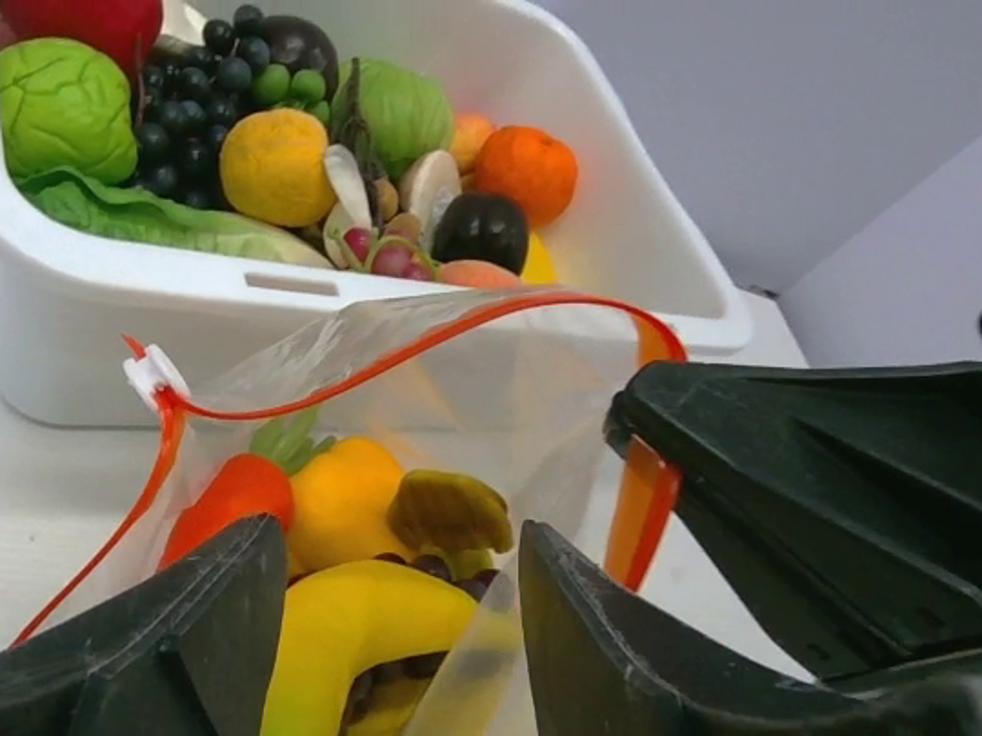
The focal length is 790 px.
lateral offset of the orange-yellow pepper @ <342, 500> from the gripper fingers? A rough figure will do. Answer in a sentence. Compared with the fingertips, the orange-yellow pepper @ <342, 500> sits off to the side by 3cm left.
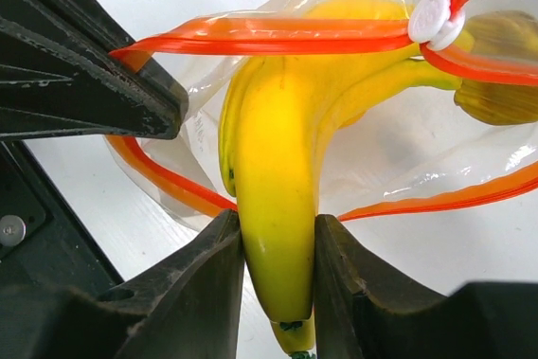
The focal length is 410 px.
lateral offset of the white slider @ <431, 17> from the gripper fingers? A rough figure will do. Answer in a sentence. Compared with the fingertips, the white slider @ <431, 17> sits off to the side by 5cm right.
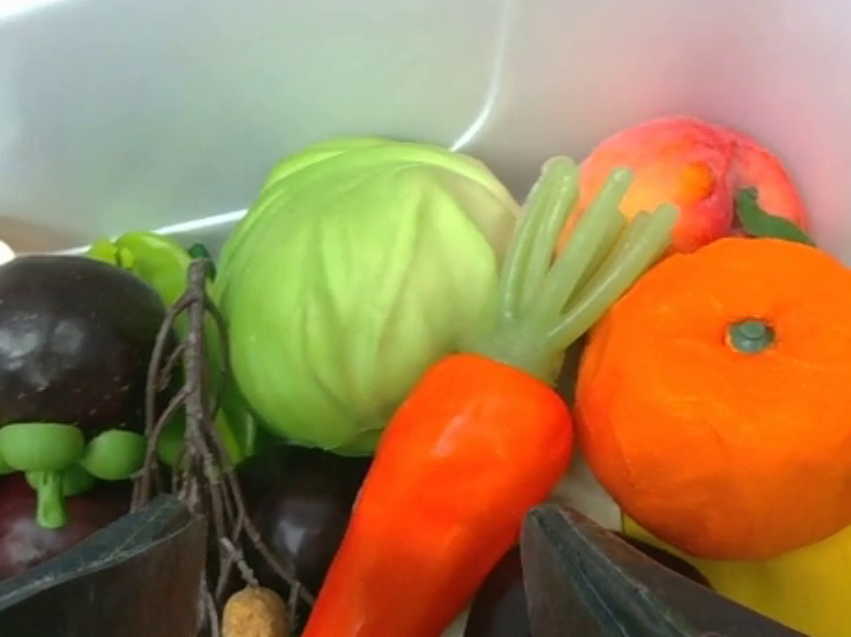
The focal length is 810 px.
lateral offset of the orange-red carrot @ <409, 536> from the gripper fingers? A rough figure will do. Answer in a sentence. Compared with the fingertips, the orange-red carrot @ <409, 536> sits off to the side by 1cm right.
